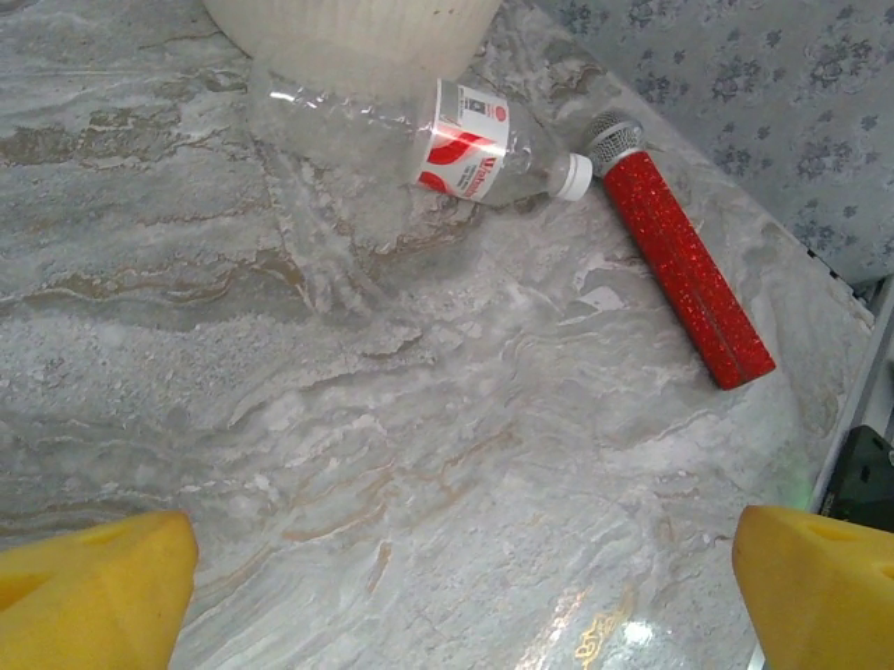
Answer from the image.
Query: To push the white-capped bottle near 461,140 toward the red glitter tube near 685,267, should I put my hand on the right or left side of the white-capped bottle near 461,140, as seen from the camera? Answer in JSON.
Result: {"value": "left"}
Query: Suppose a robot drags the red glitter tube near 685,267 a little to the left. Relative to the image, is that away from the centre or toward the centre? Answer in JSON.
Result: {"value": "toward the centre"}
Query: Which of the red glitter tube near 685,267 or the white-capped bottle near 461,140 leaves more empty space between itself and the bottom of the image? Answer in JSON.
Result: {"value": "the white-capped bottle"}
